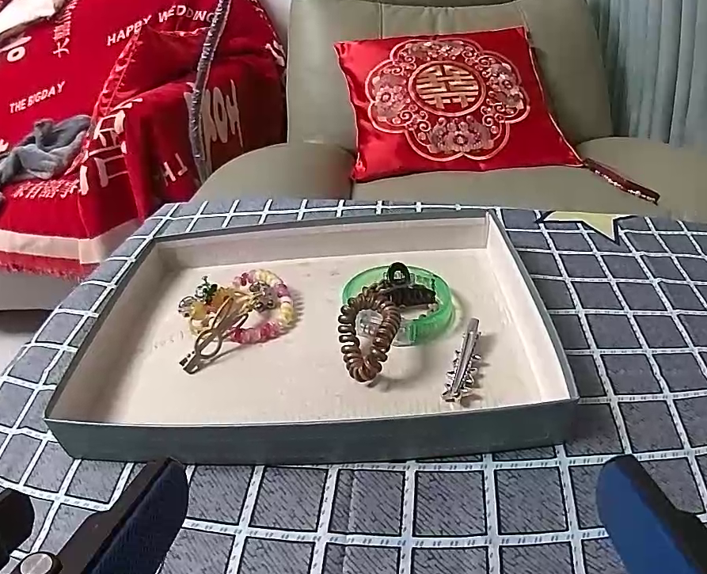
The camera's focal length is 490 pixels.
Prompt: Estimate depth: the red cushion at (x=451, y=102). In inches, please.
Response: 33 in

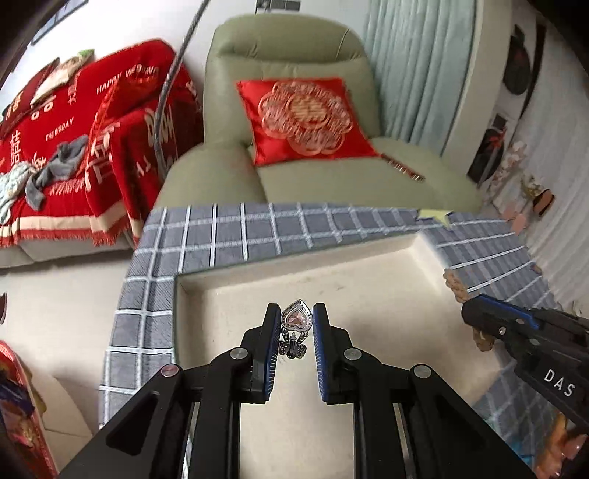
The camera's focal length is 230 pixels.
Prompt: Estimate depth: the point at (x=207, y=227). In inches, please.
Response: 11 in

